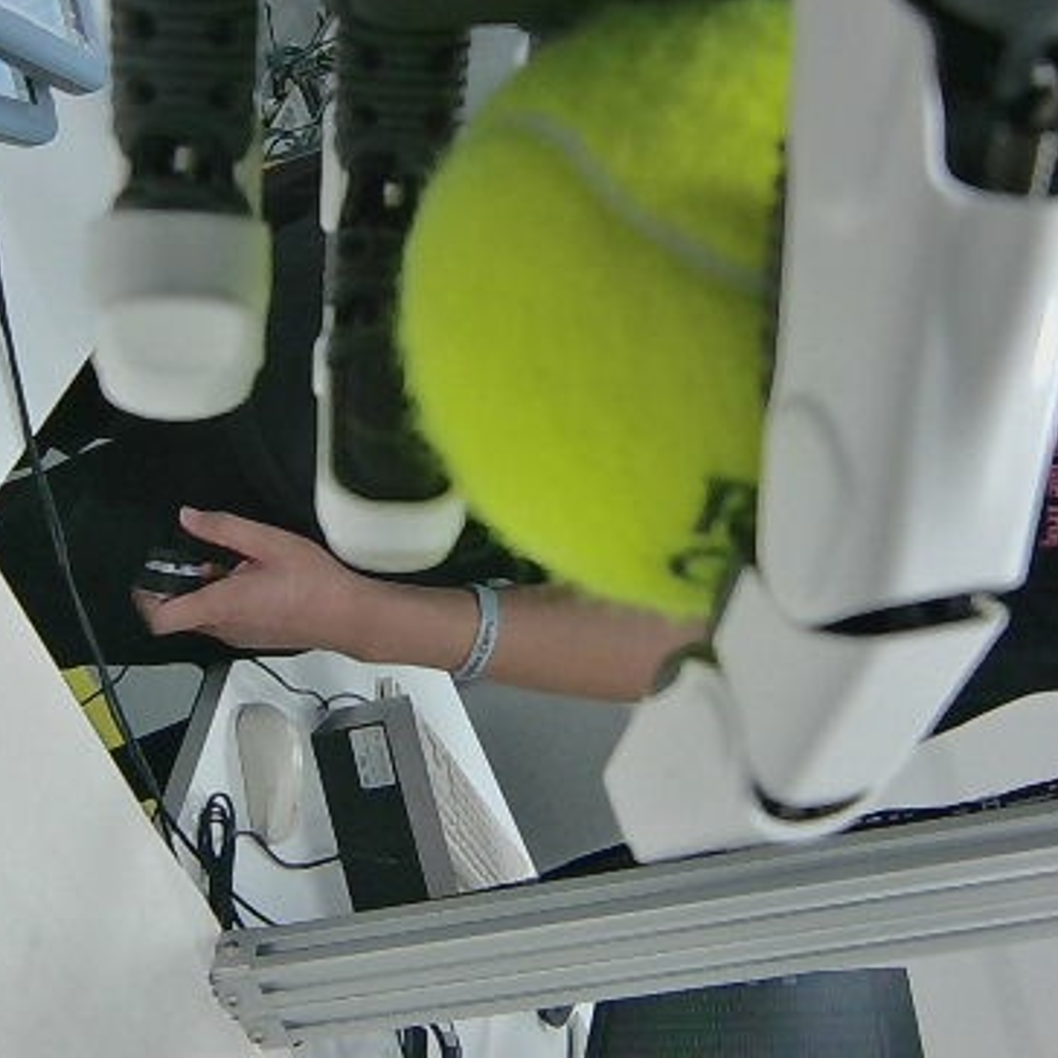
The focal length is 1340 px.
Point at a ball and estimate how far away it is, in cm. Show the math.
Position in the image: (588, 280)
Opposite edges: (569, 578), (606, 10)
Span in the image = √((606 − 569)² + (578 − 10)²) = 569 px
Real span ≈ 4.9 cm
Depth = focal length × real span ÷ span in the image = 1340 × 4.9 ÷ 569 = 11.5 cm
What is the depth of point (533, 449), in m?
0.115
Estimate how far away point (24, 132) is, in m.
0.743
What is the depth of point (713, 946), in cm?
66.2
